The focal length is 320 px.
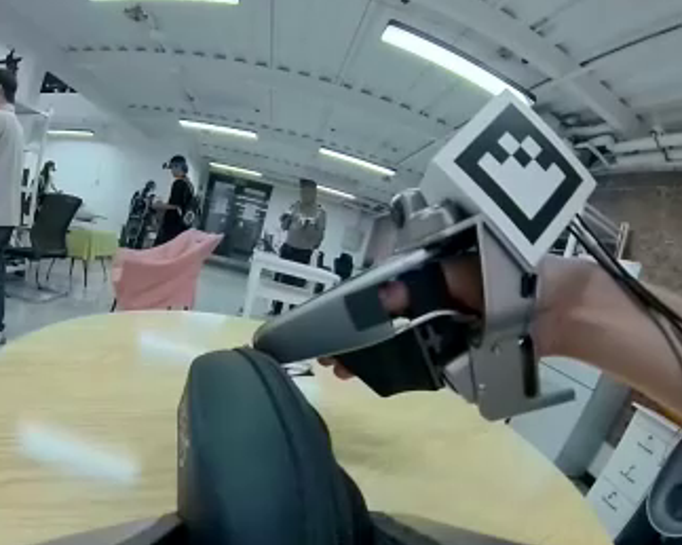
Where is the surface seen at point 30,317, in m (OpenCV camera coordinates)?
(-2.317, 0.195, 1.732)

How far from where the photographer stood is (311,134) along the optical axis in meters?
5.438

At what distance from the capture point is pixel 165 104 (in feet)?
15.937

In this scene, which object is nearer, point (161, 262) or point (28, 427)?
point (28, 427)

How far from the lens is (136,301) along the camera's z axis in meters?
1.872

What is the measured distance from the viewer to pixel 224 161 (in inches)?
222.20

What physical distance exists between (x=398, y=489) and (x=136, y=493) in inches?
7.02

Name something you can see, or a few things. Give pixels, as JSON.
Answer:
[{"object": "case", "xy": [264, 503]}]

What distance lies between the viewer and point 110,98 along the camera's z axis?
4.281m

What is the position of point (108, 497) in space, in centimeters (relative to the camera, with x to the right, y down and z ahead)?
(-11.1, 10.5, 10.2)

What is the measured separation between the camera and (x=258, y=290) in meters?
2.129

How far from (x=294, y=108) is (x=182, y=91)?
166.5cm

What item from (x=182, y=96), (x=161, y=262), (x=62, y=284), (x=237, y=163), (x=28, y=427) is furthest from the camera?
(x=237, y=163)

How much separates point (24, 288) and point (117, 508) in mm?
3697

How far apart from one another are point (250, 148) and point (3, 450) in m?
6.148

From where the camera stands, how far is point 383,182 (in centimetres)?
606.4

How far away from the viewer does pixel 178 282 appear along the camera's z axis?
2047mm

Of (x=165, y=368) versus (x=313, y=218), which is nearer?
(x=165, y=368)
